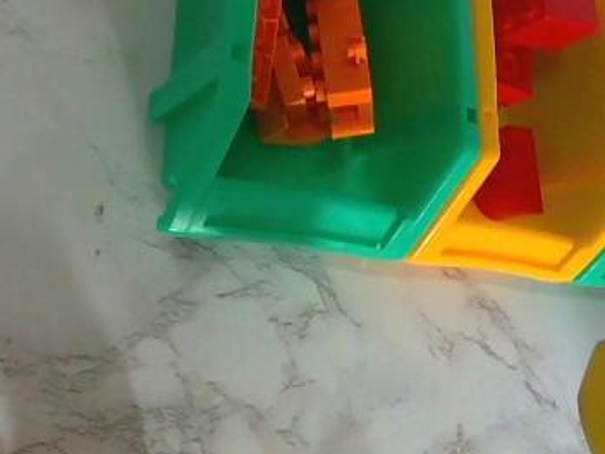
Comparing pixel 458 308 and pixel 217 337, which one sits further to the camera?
pixel 458 308

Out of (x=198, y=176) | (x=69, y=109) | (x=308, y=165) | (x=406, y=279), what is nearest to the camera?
(x=198, y=176)

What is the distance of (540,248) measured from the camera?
0.359m

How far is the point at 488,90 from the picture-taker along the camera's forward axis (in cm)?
29.4

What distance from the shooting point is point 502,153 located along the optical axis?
37.0cm

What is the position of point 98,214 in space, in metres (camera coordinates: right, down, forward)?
(-0.083, -0.005, 0.269)

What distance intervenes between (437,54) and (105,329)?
0.184m

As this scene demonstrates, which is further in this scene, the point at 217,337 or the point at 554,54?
the point at 554,54

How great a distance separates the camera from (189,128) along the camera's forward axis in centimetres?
25.7

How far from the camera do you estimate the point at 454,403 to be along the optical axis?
14.45 inches

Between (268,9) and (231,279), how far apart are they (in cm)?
12.0

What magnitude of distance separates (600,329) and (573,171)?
0.403 feet

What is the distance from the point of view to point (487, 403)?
1.250ft

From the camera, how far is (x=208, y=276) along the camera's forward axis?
295mm

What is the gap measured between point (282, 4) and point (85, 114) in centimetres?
11.4

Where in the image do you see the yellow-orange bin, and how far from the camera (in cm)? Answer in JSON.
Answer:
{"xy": [581, 117], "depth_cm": 37.6}

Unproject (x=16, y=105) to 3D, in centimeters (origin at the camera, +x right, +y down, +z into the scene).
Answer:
(-11.4, -4.8, 25.5)

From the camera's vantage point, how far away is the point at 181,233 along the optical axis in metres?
0.258
